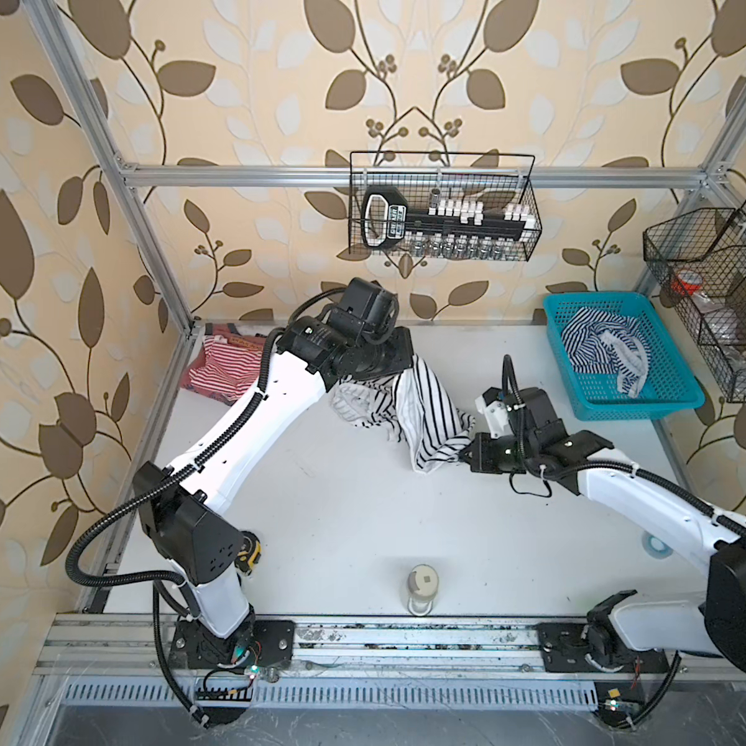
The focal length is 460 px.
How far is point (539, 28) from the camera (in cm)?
75.3
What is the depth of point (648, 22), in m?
0.747
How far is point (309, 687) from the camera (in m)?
0.722
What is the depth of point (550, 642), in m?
0.755
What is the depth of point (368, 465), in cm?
97.1
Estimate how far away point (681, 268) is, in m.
0.891
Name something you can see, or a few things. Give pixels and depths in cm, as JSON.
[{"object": "aluminium front rail", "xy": [338, 664], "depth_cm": 74.1}, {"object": "black tool set in basket", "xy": [438, 225], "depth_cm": 85.1}, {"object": "small white jar", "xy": [423, 580], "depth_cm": 72.2}, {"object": "navy striped tank top", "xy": [595, 342], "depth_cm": 113.8}, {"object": "teal plastic basket", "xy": [621, 359], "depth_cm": 109.4}]
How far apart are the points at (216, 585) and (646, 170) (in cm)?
106.7
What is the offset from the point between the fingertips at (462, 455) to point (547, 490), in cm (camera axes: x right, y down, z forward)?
10.4, 2.4, -15.1
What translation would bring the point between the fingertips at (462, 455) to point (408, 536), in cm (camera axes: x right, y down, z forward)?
-9.9, 16.5, 3.6
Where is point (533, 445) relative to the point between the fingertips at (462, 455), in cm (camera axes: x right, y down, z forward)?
6.6, -5.3, -20.0
